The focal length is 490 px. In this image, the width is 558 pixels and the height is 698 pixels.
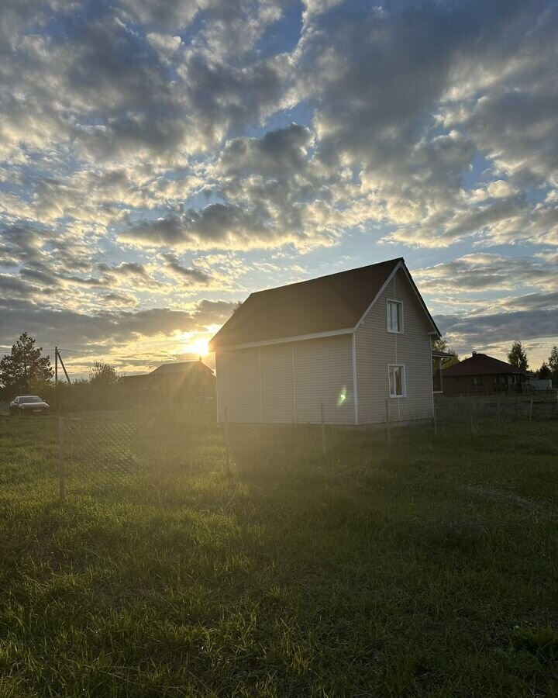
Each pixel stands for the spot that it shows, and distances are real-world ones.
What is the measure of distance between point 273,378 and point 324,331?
354 cm

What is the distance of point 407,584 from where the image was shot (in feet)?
14.6

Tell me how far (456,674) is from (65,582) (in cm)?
346

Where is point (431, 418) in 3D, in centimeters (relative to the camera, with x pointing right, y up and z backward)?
(704, -320, -2264)

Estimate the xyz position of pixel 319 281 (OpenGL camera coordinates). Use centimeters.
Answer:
(196, 327, -2366)

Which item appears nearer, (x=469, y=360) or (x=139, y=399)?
(x=139, y=399)

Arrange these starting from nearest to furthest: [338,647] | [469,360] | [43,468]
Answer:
[338,647], [43,468], [469,360]

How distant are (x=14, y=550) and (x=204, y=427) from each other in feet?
49.9

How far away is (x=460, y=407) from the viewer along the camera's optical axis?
2383 centimetres

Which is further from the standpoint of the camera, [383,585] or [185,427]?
[185,427]

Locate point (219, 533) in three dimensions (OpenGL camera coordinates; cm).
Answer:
(-71, -220, -586)

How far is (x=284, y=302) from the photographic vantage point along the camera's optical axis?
23.6m

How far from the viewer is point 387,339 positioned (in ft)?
67.1

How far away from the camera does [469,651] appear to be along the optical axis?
11.1ft

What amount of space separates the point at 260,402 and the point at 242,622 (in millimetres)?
17502

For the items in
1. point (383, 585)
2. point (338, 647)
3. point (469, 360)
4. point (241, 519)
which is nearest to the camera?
point (338, 647)

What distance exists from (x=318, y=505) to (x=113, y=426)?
44.6 feet

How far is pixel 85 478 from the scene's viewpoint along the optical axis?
30.9ft

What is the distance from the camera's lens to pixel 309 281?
24.1 metres

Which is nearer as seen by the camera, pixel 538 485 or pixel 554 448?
pixel 538 485

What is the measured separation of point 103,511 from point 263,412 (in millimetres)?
14435

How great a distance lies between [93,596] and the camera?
172 inches

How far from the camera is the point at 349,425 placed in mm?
18031
